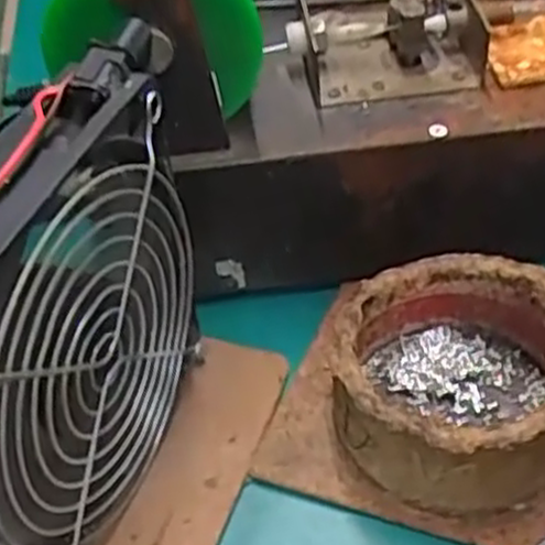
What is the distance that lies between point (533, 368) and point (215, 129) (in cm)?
14.4

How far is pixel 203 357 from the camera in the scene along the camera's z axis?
328 mm

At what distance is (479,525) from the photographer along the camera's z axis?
26.6 centimetres

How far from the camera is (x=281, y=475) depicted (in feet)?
0.938

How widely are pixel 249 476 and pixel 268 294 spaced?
89 mm

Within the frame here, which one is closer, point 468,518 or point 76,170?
point 76,170

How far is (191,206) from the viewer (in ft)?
1.045

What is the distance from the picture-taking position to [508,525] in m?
0.265

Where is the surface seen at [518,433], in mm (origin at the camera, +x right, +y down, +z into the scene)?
(72, 47, 245)

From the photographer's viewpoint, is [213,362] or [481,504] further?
[213,362]

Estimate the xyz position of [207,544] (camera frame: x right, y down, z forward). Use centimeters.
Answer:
(-2.1, 8.7, 27.3)

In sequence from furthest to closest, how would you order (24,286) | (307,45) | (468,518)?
1. (307,45)
2. (468,518)
3. (24,286)

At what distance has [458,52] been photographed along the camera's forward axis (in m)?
0.341

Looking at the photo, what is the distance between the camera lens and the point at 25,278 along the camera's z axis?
20.1 centimetres

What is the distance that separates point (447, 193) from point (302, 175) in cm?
5.6

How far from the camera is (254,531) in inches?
10.82

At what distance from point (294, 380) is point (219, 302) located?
0.056 meters

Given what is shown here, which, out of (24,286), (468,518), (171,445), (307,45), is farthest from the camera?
(307,45)

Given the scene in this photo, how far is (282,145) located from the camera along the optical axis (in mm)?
308

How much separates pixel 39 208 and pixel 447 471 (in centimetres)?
14.0

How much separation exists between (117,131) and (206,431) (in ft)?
0.382

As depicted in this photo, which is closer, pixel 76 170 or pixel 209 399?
pixel 76 170

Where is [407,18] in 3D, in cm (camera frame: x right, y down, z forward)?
(5.0, -9.4, 32.2)
